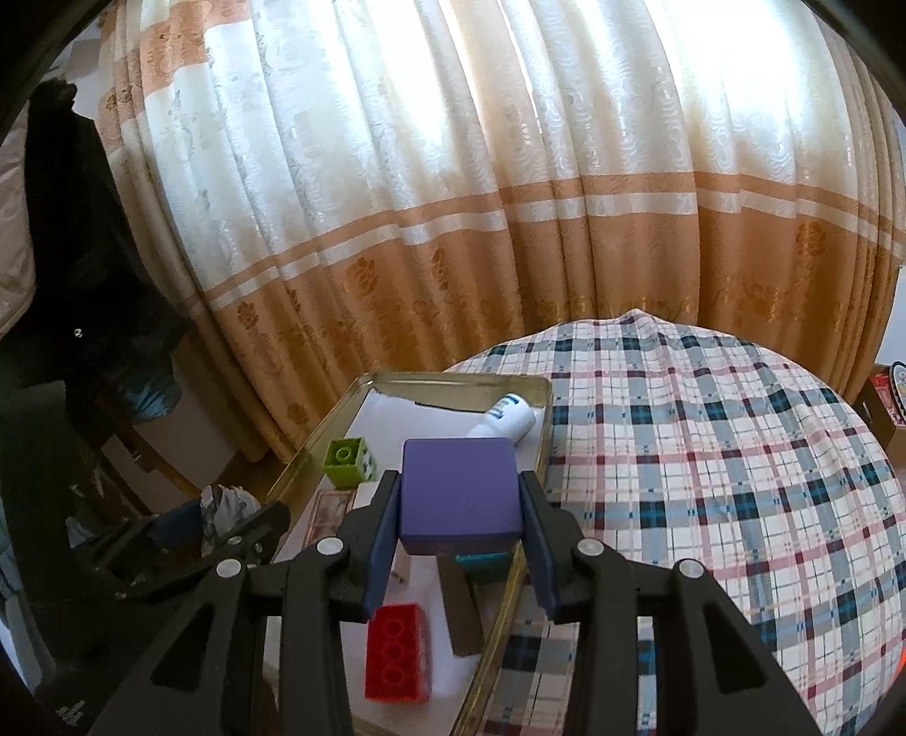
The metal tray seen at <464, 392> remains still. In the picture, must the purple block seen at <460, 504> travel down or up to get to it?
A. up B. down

A.

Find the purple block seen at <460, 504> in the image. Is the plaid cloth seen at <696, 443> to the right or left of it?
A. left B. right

B.

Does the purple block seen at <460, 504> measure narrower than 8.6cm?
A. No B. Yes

B.

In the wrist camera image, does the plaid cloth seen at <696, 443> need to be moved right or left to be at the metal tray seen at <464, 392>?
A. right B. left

B.

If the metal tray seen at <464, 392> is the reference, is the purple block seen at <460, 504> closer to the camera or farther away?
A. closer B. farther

A.

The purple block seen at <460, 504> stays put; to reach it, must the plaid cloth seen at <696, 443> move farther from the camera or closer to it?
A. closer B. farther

A.

